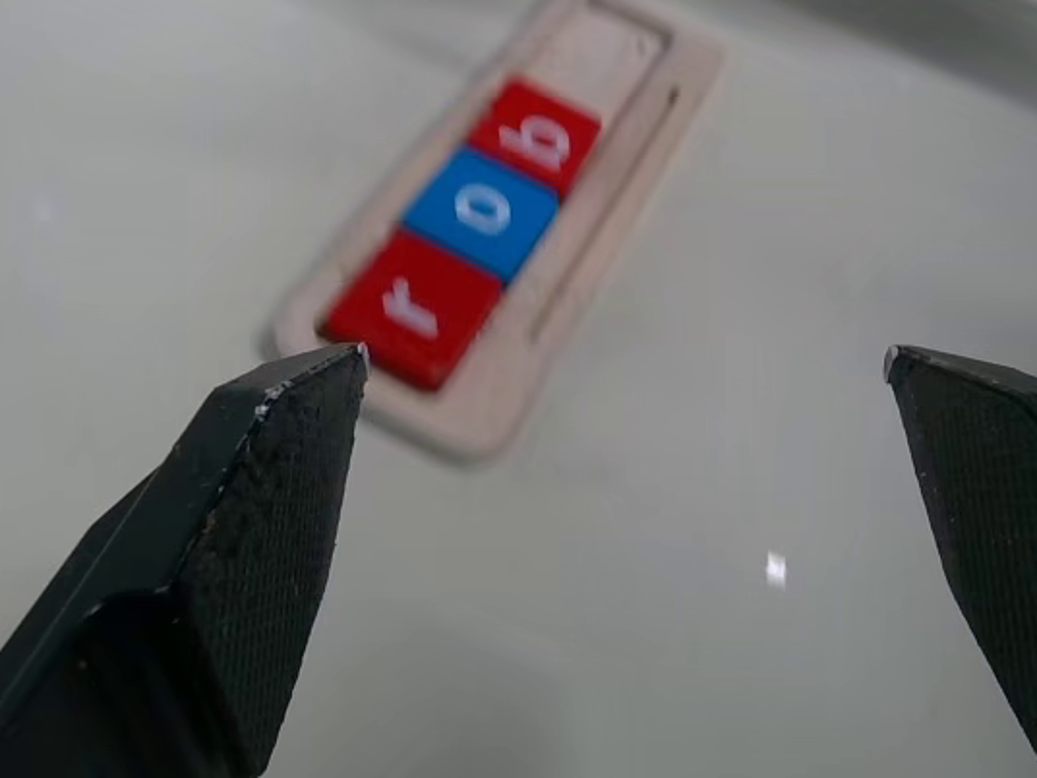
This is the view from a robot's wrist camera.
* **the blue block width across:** 0.031 metres.
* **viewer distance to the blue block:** 0.197 metres.
